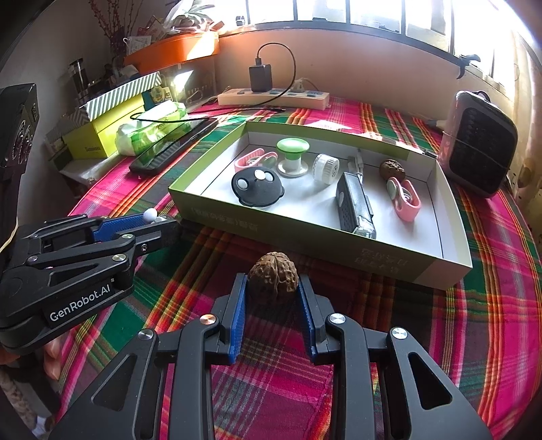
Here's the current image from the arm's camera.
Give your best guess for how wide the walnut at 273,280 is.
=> Approximately 2.6 centimeters
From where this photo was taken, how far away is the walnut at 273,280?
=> Approximately 10.2 centimeters
